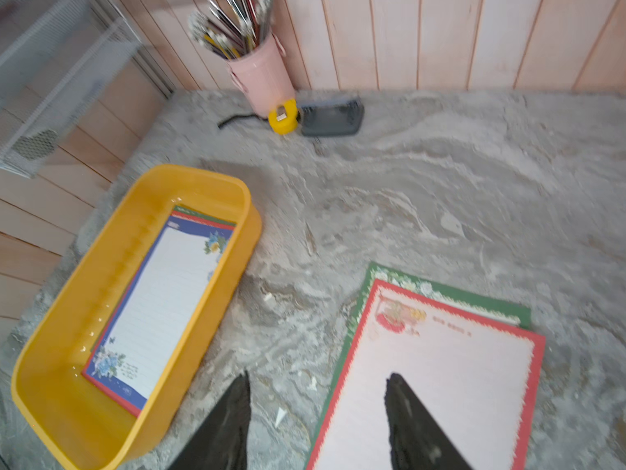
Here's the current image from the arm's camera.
Relative to the end effector, the green-bordered sheet at pixel [454, 294] falls on the right.
Between the red-bordered sheet at pixel [430, 374] and the blue-bordered sheet at pixel [162, 302], the closer to the fingers is the red-bordered sheet.
The forward offset of the green-bordered sheet at pixel [454, 294] from the gripper's fingertips along the gripper's axis is 186 mm.
